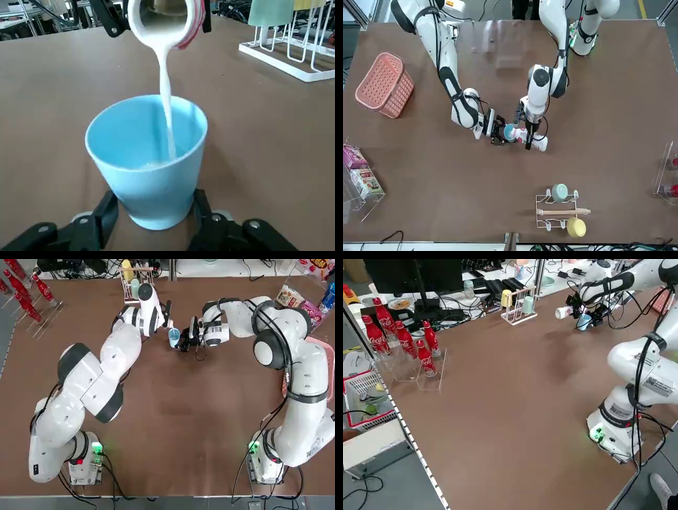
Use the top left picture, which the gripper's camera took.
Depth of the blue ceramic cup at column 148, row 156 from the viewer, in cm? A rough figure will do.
It's roughly 18 cm from the lens.
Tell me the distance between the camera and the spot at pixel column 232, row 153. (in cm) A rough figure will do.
The depth is 22 cm.
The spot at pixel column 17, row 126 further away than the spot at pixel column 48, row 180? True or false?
True.
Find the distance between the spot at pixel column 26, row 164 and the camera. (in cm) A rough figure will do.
I'd say 24 cm.
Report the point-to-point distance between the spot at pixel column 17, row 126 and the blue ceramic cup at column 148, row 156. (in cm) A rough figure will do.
That's roughly 25 cm.
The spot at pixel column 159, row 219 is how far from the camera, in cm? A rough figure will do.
Estimated at 14 cm.
